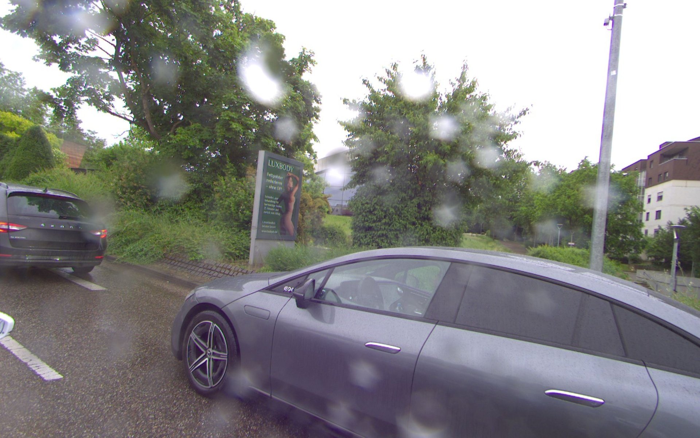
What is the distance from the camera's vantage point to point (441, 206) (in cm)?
789

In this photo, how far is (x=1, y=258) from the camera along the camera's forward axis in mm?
5229

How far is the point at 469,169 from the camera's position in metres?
7.26

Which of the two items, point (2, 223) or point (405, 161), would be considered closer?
point (2, 223)

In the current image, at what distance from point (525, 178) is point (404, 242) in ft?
9.08

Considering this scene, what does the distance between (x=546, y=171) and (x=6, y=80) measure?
249 feet

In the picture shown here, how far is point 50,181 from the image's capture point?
59.0ft

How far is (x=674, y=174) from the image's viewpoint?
167ft

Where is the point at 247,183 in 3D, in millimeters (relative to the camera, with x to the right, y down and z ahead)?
(-2985, -1246, 10350)

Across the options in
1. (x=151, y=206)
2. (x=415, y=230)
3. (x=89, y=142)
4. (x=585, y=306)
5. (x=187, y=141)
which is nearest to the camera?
(x=585, y=306)

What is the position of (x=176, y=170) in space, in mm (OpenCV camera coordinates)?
(-5209, -1665, 10715)

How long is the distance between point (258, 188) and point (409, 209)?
185 inches

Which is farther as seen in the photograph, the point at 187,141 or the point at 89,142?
the point at 89,142

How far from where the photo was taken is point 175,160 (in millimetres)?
11175

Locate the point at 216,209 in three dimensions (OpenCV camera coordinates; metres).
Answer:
(-4.06, -0.55, 10.78)

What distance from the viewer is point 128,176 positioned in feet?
37.9

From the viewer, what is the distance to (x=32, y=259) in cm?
549

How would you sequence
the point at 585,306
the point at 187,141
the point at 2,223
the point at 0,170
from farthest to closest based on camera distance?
1. the point at 0,170
2. the point at 187,141
3. the point at 2,223
4. the point at 585,306

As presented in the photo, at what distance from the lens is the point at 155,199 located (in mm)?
11970

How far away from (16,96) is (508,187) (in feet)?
187

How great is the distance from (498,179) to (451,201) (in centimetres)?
108

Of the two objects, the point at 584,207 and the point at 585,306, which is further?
the point at 584,207

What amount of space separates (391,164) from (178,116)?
8.43 meters
